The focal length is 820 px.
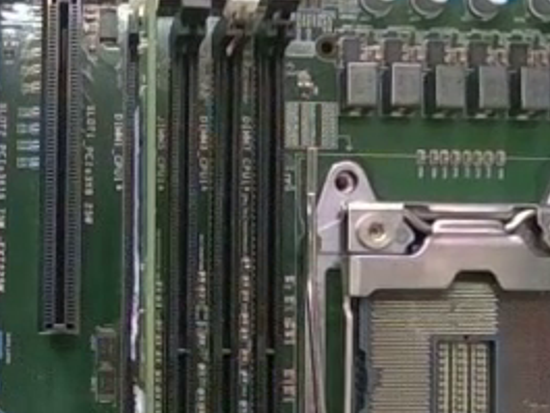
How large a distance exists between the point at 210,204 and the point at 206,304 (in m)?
0.024

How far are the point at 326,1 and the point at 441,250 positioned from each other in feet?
0.218

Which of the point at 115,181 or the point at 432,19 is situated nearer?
the point at 115,181

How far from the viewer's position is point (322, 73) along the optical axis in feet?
0.685

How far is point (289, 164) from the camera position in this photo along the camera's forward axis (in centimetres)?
20.4

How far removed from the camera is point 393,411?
0.198 metres

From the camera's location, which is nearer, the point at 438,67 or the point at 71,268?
the point at 71,268

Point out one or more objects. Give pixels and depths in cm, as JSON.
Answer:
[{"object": "ram", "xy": [138, 322], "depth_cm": 18.3}, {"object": "socket", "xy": [470, 372], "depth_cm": 20.4}]

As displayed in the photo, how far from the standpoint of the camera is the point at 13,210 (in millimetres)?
188

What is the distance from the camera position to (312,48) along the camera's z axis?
0.686ft

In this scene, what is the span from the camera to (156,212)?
0.194m

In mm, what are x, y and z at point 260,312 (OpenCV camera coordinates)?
(-4, 25, 195)

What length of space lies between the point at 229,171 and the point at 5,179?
53mm

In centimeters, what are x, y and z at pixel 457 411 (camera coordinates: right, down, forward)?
(4.3, 4.9, 20.1)

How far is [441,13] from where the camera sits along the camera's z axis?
0.217 meters

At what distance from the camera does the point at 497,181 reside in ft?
0.703

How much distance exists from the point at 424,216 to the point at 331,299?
0.030 metres

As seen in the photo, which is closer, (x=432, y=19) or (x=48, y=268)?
(x=48, y=268)
